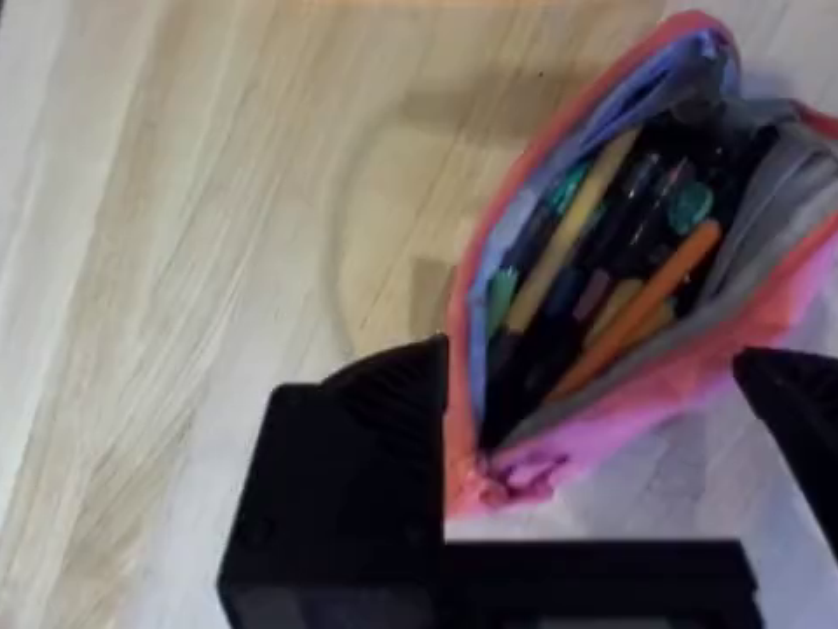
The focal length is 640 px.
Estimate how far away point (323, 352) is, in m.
0.33
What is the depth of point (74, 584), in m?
0.38
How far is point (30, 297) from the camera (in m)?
0.36
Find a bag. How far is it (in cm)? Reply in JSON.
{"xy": [812, 182], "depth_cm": 21.0}
